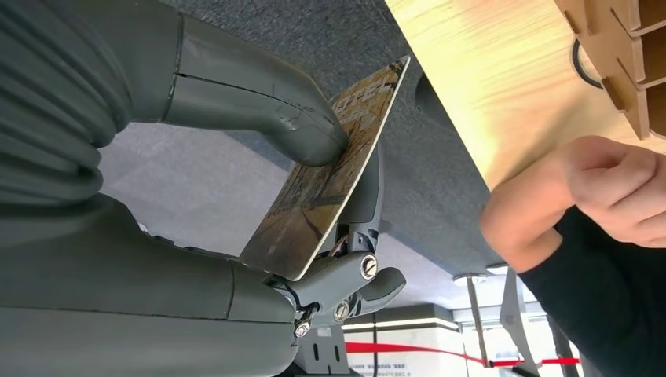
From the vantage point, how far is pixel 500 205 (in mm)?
484

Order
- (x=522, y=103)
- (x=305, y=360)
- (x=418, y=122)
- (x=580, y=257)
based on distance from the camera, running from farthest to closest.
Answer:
(x=418, y=122) → (x=305, y=360) → (x=580, y=257) → (x=522, y=103)

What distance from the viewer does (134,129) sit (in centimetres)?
178.2

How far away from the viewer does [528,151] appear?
41.2 centimetres

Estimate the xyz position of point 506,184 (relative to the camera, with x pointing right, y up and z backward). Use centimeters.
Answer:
(24.4, 1.1, -47.3)

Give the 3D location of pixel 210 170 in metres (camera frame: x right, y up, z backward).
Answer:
(-0.759, 0.134, -2.095)

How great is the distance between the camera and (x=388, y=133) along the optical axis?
5.736 feet

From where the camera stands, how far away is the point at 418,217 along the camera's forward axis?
2.66 metres

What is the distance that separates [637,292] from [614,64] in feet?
1.83

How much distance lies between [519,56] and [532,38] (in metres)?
0.02

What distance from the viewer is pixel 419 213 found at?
258.2cm

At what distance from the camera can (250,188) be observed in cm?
227.2

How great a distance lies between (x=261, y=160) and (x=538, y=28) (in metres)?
1.79

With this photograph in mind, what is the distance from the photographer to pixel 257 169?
2.05 metres

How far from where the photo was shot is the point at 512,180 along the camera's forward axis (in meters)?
0.46

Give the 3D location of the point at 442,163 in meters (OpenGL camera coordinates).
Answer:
(0.645, 0.168, -1.984)

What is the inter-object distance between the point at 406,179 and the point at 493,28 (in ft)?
6.25

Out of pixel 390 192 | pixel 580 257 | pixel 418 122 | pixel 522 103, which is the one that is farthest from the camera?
pixel 390 192

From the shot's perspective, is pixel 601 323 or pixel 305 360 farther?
pixel 305 360

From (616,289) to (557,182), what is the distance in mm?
318

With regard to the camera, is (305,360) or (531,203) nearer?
(531,203)

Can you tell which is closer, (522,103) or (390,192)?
(522,103)
